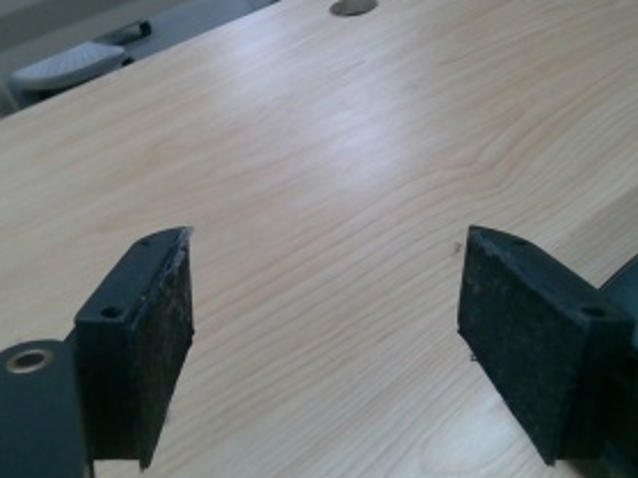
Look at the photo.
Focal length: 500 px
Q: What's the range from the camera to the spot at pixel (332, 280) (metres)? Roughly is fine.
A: 0.27 m
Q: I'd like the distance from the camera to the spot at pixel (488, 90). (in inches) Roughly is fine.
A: 15 in
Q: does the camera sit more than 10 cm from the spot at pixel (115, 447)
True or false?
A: false
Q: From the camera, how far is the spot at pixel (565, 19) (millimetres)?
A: 429 mm
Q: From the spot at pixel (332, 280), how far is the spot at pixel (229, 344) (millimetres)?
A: 64 mm
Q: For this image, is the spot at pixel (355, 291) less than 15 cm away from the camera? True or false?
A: false
